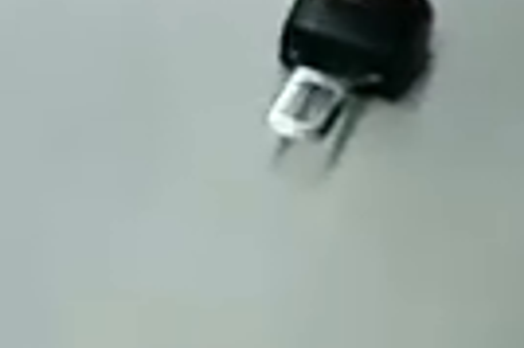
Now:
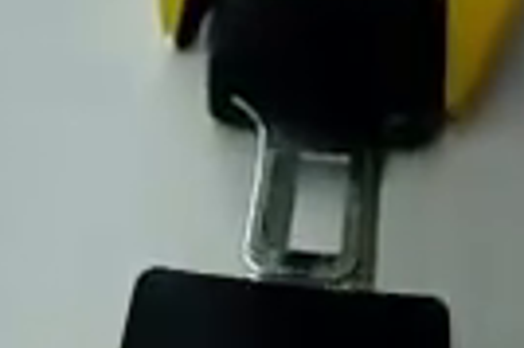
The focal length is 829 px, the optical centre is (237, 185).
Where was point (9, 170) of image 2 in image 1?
[24, 273]
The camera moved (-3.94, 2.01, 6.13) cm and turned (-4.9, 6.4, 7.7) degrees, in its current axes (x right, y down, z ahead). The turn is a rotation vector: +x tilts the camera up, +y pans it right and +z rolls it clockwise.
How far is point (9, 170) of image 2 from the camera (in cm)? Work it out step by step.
Match in image 1: (24, 273)
Lens distortion: too large to triangulate
Estimated depth ≈ 18.0 cm
